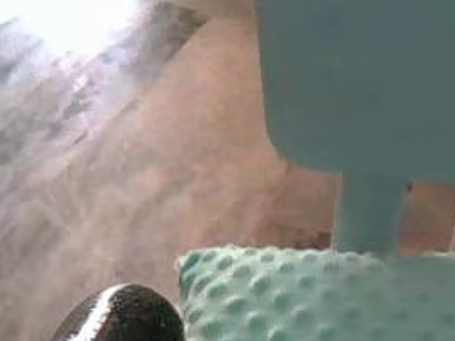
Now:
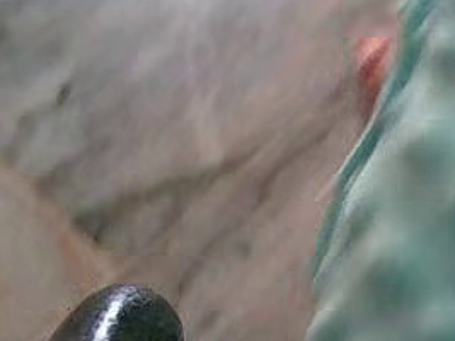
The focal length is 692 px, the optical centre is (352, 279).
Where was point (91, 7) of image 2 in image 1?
[30, 291]
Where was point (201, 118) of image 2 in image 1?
out of view
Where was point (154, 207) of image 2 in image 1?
out of view
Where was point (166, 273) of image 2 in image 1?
out of view
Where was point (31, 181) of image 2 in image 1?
out of view
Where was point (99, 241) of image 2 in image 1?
out of view
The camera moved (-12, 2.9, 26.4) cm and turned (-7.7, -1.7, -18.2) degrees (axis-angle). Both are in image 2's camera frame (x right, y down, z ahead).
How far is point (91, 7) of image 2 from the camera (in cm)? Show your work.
Same point in image 1: (30, 291)
Lens distortion: small
With the camera's turn undone = (30, 291) rotated by (7.7, 1.7, 18.2) degrees = (76, 101)
Shift in y = 101 − 7 = 94 px
Pixels from centre = 101 − 279 = -178 px
Depth = (focal length × move down − pixels from centre × move ahead) ÷ shift = (692 × 2.9 − (-178) × 26.4) ÷ 94 = (2006.8 − (-4699.2)) ÷ 94 = 6706 ÷ 94 = 71.3 cm
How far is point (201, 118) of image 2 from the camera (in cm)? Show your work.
Same point in image 1: out of view, so can't triangulate
Depth ≈ 68.0 cm
